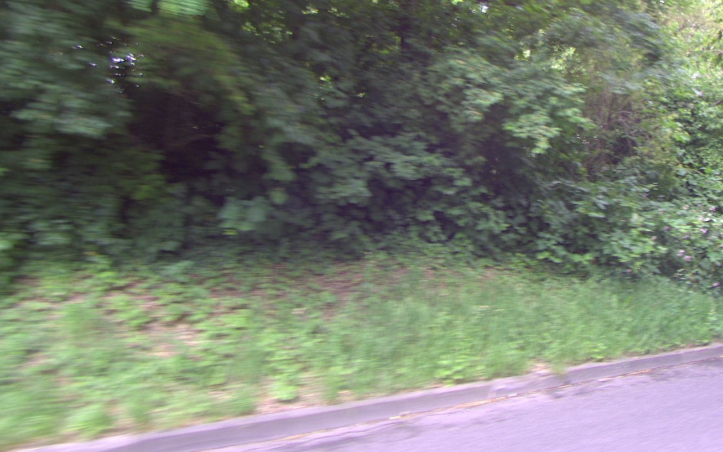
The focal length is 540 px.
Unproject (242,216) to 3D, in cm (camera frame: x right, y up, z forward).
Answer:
(-135, 10, 633)

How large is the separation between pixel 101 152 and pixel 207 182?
1.22m

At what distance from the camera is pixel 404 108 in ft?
24.9

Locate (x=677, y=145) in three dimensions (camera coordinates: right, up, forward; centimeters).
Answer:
(672, 163, 1112)

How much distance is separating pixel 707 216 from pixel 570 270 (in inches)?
121

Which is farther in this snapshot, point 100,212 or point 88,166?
point 88,166

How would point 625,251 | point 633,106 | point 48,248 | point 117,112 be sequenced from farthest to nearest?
point 633,106 → point 625,251 → point 48,248 → point 117,112

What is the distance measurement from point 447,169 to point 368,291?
6.70 feet

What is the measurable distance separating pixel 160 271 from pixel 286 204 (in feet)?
6.05

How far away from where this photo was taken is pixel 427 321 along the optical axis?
581 cm

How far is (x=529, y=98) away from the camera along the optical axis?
6581 mm

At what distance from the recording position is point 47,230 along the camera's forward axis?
5.46 meters

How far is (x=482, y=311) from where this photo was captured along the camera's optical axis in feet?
20.3

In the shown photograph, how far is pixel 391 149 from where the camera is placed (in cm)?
663

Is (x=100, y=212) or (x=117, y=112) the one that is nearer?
(x=117, y=112)

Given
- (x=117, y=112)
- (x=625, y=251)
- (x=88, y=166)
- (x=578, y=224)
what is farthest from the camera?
(x=578, y=224)

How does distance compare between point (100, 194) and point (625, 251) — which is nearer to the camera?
point (100, 194)

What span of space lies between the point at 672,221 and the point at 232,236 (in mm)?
6348

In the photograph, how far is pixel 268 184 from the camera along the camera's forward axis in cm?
691

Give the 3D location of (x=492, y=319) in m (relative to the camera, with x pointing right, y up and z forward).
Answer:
(1.45, -0.99, 5.89)

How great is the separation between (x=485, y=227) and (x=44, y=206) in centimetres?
551

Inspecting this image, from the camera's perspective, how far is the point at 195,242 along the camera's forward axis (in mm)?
6403

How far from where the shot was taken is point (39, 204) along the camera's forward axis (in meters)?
5.76
